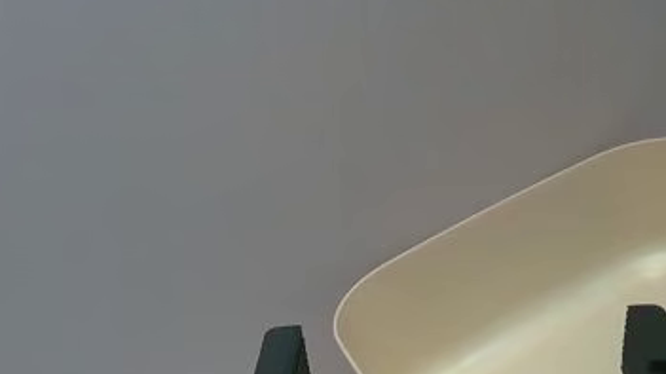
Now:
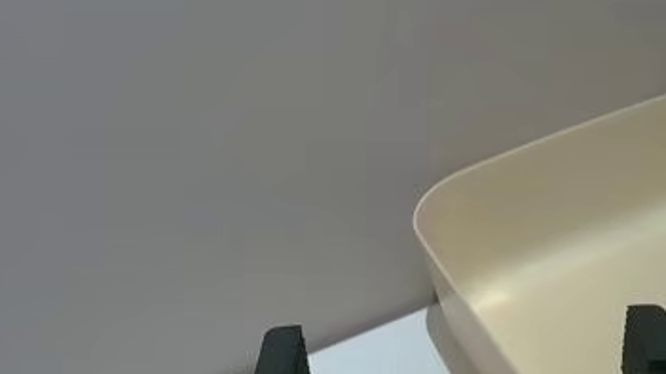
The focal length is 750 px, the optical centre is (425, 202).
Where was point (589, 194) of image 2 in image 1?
[524, 270]
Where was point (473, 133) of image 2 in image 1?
[392, 222]
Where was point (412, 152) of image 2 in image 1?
[329, 250]
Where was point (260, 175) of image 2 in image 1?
[164, 295]
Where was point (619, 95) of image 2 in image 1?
[542, 164]
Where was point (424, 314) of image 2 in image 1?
out of view
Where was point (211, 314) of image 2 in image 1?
out of view
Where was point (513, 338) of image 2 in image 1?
out of view
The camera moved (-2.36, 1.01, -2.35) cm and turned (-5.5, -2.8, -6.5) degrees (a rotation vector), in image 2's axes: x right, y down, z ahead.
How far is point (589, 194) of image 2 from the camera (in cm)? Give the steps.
In image 1: (524, 270)
Lens distortion: small
Without the rotation = (524, 270) rotated by (5.5, 2.8, 6.5) degrees = (557, 211)
Shift in x = 557 - 589 = -32 px
Pixels from centre = 557 - 425 = 132 px
Depth = (focal length × move right - pixels from centre × move ahead) / shift = (750 × (-2.36) - 132 × (-2.35)) / (-32) = (-1770 - (-310.2)) / (-32) = -1459.8 / (-32) = 45.6 cm
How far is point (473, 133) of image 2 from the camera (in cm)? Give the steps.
In image 1: (392, 222)
Lens distortion: small
Without the rotation = (392, 222) rotated by (5.5, 2.8, 6.5) degrees = (431, 148)
Shift in x = 431 - 473 = -42 px
Pixels from centre = 431 - 425 = 6 px
Depth = (focal length × move right - pixels from centre × move ahead) / shift = (750 × (-2.36) - 6 × (-2.35)) / (-42) = (-1770 - (-14.1)) / (-42) = -1755.9 / (-42) = 41.8 cm
